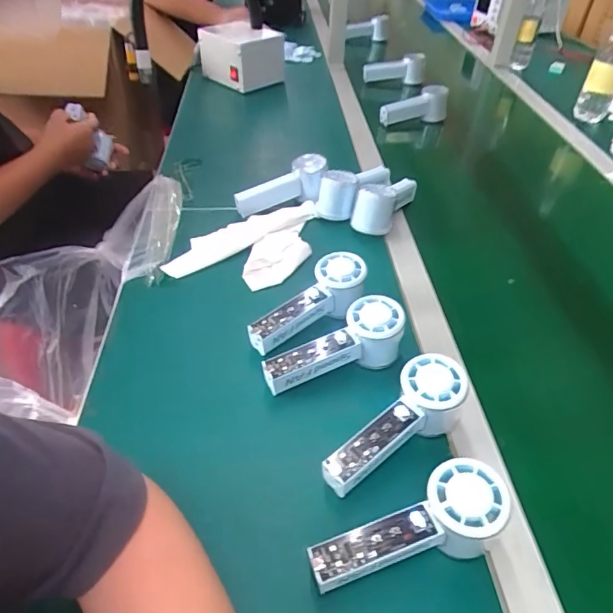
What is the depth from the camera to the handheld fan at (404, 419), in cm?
43.6
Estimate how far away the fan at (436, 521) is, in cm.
36.7
